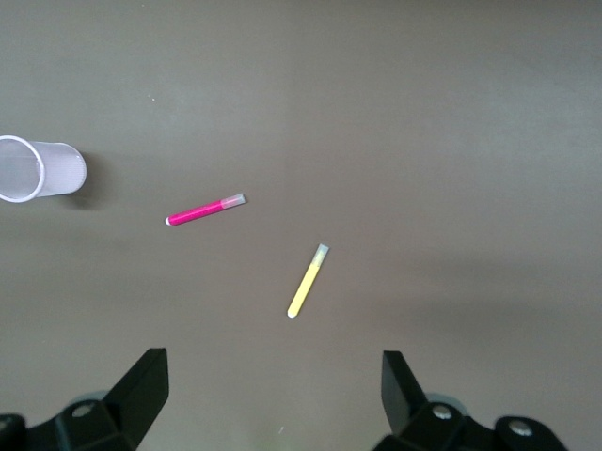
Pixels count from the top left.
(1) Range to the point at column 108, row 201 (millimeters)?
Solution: The point at column 108, row 201 sits about 595 mm away.
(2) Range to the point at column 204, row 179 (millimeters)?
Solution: The point at column 204, row 179 sits about 579 mm away.
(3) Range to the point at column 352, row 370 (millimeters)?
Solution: The point at column 352, row 370 sits about 614 mm away.
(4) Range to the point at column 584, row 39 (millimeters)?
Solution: The point at column 584, row 39 sits about 512 mm away.
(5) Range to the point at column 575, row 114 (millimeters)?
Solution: The point at column 575, row 114 sits about 528 mm away.
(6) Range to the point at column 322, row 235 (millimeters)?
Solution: The point at column 322, row 235 sits about 581 mm away.
